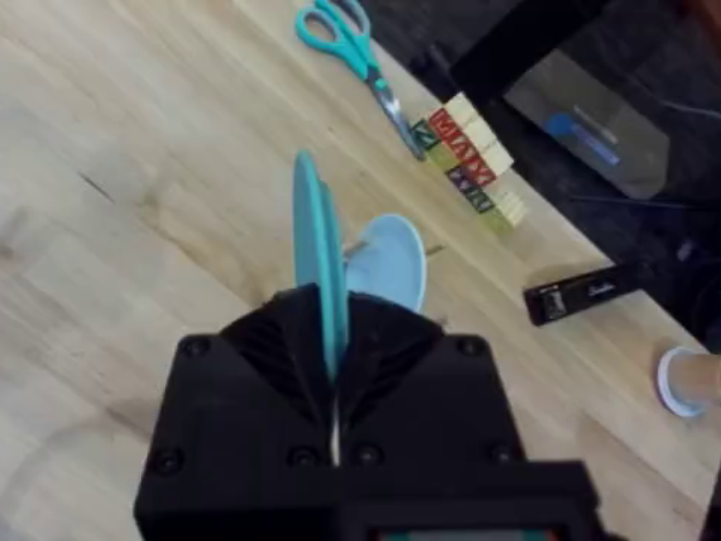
| the spot at pixel column 458, row 501 camera range (mm) | 102 |
| the teal plate @ column 319, row 262 depth value (mm) | 181 |
| depth at the spot at pixel column 589, row 161 (mm) | 1894 |
